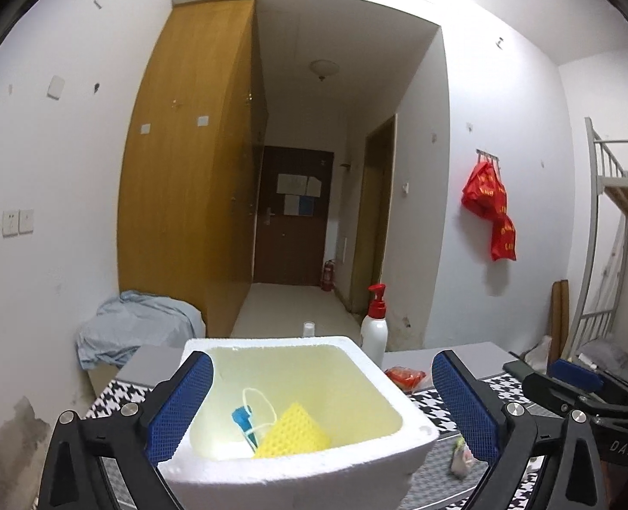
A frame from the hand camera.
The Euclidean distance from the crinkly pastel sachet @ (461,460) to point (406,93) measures 2.3 meters.
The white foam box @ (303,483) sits 0.1 meters from the camera.
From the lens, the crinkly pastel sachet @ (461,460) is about 0.2 meters away.
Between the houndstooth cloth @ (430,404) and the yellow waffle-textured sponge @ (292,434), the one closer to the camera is the yellow waffle-textured sponge.
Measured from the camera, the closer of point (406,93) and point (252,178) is point (406,93).
